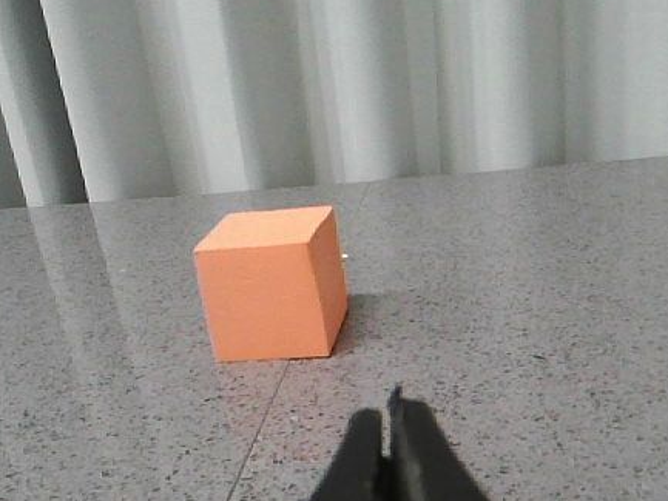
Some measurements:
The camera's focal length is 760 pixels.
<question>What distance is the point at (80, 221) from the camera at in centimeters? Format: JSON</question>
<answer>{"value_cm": 70.1}</answer>
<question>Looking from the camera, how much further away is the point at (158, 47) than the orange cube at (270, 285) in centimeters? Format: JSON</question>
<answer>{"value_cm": 34.7}</answer>
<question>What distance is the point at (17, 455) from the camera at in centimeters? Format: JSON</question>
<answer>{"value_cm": 33.7}</answer>
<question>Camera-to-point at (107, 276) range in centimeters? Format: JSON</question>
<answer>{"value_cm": 54.5}</answer>
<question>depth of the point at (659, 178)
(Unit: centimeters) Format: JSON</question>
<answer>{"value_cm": 60.2}</answer>
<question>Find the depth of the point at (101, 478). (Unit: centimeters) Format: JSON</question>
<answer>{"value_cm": 31.1}</answer>
